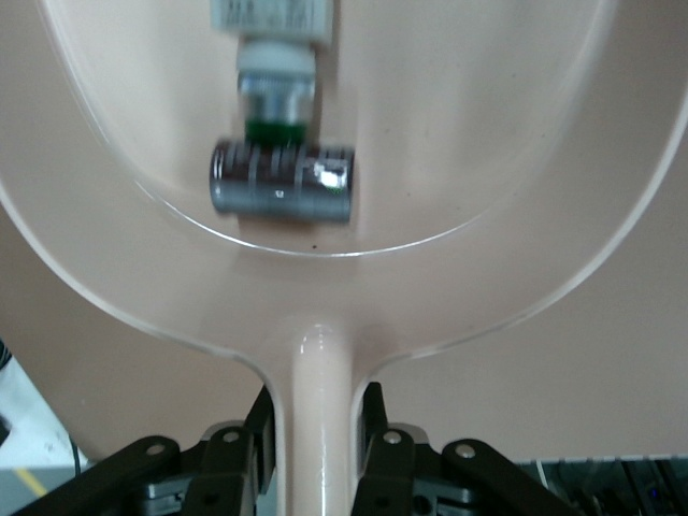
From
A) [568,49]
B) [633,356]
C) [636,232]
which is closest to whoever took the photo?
[568,49]

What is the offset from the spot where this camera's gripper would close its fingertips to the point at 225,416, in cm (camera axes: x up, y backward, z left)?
(-12.6, -34.3, 13.9)

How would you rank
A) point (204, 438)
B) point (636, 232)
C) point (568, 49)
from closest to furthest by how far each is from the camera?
point (204, 438) → point (568, 49) → point (636, 232)

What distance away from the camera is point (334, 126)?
16.5 cm

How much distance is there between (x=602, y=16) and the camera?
14.1 centimetres

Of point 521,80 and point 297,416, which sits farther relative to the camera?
point 521,80

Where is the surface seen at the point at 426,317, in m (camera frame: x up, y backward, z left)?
(-0.020, -0.150, -0.028)

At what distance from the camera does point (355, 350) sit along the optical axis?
0.14 meters

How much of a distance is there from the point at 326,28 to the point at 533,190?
0.10m

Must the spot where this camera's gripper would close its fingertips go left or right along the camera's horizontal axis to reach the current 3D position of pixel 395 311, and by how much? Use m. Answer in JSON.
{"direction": "right", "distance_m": 0.028}

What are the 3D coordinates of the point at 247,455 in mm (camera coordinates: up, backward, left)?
(-50, -108, 26)

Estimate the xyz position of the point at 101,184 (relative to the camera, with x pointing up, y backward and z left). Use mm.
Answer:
(29, -155, 92)

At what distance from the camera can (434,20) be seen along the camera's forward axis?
0.15 m

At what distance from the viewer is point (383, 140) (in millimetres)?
167

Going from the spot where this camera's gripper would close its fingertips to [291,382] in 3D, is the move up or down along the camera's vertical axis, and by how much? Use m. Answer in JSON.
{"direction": "up", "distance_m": 0.023}

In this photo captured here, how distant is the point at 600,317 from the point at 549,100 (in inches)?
13.68

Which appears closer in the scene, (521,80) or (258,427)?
(258,427)

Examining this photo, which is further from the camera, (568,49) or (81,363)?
(81,363)

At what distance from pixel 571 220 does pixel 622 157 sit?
25mm

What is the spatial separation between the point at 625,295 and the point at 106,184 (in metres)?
0.45

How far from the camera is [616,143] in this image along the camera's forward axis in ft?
0.45

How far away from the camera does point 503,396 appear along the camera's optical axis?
1.615 ft

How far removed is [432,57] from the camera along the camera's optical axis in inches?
6.01

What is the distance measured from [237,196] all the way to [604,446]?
611mm

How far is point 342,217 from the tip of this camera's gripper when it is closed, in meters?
0.08

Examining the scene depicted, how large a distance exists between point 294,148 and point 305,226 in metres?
0.03

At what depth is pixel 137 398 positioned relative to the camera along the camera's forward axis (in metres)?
0.49
